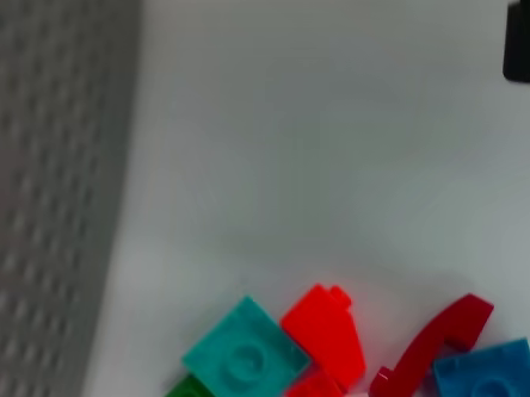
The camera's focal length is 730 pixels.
Side to side, the width of the teal block seen at <246, 360> is about 32 mm.
The teal block seen at <246, 360> has a depth from the camera of 241 mm.
